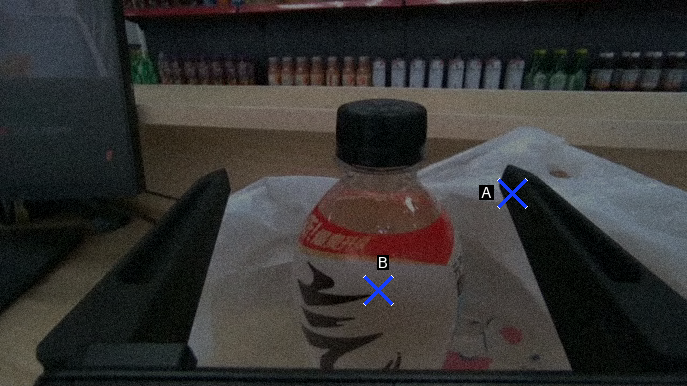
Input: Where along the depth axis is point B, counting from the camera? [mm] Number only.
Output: 110
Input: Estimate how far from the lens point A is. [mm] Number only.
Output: 121
